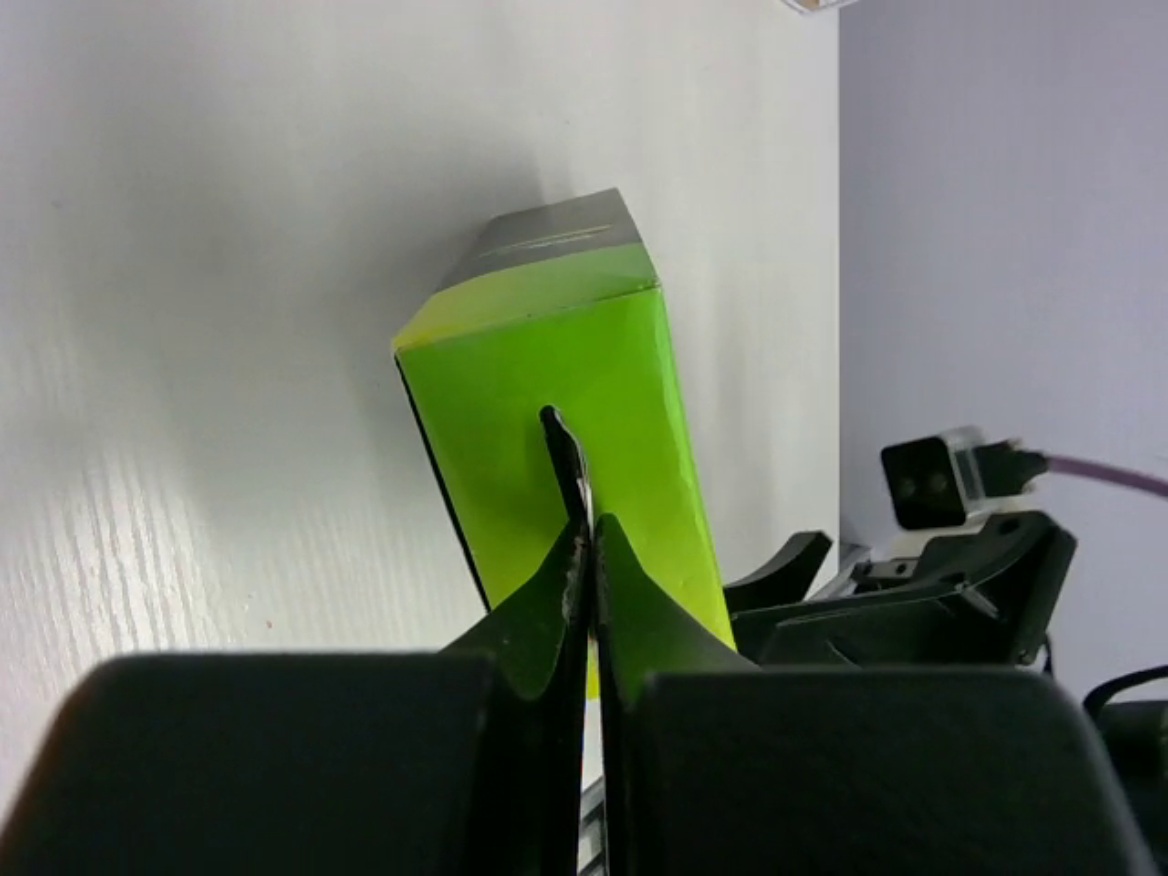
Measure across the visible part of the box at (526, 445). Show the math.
True size ≈ 5.0 cm
Edges: (432, 465), (683, 414)
Size in the image = sqrt((683 - 432)^2 + (465 - 414)^2) = 256 px
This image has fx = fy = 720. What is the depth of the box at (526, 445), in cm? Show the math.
Distance from the camera = focal length * true size / size in the image = 720 * 5.0 / 256 = 14.1 cm
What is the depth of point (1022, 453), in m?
0.293
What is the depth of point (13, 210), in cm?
18.0
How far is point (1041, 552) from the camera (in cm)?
22.4
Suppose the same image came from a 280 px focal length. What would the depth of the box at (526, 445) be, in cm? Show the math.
Distance from the camera = focal length * true size / size in the image = 280 * 5.0 / 256 = 5.5 cm
